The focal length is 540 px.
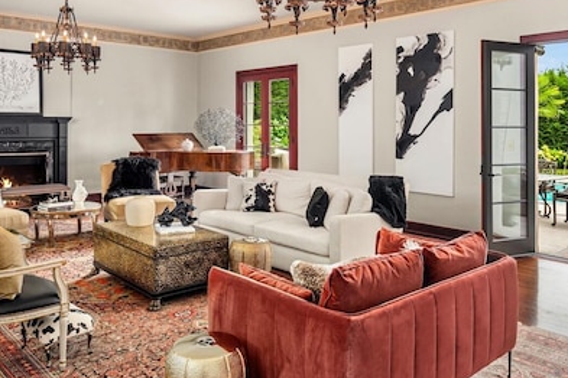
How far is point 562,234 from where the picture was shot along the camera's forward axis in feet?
22.3

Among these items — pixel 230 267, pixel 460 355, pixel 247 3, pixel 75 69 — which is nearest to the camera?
pixel 460 355

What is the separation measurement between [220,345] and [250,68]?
7112 millimetres

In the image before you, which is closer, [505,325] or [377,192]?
[505,325]

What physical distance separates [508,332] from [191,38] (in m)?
8.30

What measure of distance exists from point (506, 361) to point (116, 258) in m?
2.98

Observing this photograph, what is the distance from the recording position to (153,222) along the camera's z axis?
4.61 m

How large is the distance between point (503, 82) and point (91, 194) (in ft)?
21.0

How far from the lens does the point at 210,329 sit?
8.44 ft

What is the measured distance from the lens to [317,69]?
7705 millimetres

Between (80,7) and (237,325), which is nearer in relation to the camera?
(237,325)

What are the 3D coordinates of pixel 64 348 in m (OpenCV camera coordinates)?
(-1.22, 0.88, 2.98)

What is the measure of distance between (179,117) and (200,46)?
136cm

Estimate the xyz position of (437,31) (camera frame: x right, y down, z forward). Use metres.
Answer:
(1.78, -1.85, 6.27)

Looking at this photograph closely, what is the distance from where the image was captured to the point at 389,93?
6807mm

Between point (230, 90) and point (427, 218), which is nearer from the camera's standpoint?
point (427, 218)

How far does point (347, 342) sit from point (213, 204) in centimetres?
401

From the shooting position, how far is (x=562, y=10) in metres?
5.25

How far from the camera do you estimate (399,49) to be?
665 centimetres

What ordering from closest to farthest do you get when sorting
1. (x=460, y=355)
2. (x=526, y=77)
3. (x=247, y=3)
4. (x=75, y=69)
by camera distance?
(x=460, y=355) → (x=526, y=77) → (x=247, y=3) → (x=75, y=69)

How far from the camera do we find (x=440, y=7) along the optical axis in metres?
6.22

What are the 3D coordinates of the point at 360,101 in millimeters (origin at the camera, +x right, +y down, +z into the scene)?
(1014, -1162, 7136)

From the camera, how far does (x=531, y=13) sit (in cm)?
548
